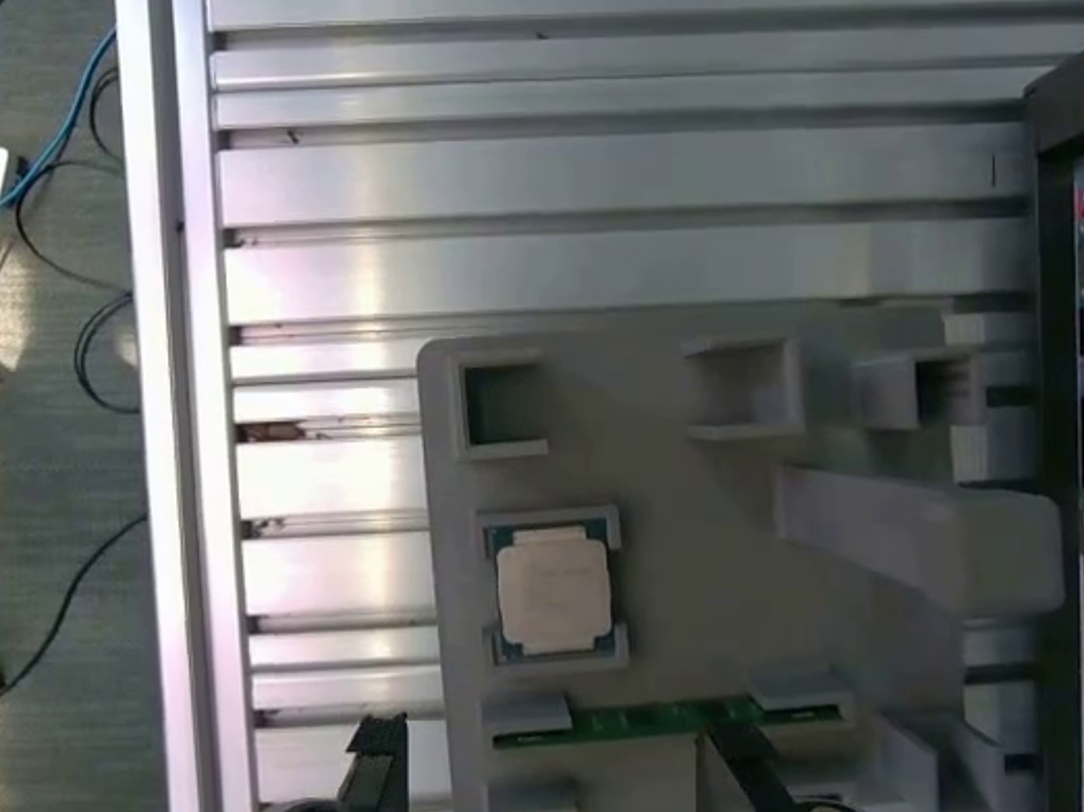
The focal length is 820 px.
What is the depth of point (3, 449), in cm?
115.4
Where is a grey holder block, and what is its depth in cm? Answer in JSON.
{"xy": [979, 551], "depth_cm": 19.8}
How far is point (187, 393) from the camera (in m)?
0.337
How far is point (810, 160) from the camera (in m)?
0.338
